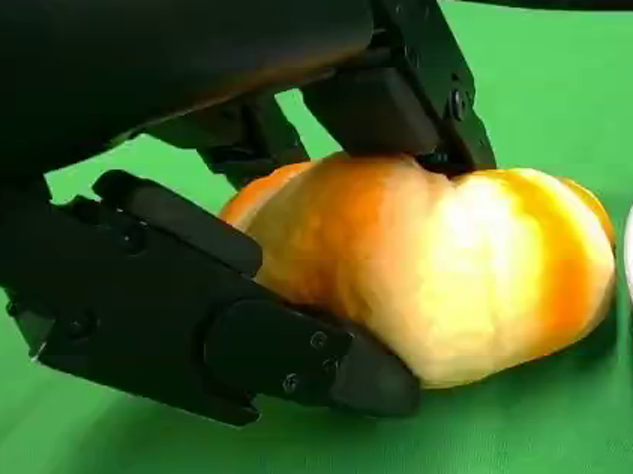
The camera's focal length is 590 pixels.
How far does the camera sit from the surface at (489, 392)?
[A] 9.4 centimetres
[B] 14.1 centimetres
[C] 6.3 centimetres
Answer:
[B] 14.1 centimetres
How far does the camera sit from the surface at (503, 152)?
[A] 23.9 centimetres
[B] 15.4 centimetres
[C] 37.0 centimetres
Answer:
[A] 23.9 centimetres
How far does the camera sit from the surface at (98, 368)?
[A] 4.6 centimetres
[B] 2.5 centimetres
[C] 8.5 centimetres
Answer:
[C] 8.5 centimetres
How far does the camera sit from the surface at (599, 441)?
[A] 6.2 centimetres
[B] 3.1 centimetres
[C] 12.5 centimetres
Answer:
[C] 12.5 centimetres
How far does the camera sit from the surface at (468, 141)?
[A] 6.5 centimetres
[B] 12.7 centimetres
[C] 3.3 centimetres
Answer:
[B] 12.7 centimetres
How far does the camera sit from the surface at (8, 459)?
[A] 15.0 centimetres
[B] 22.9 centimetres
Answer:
[A] 15.0 centimetres
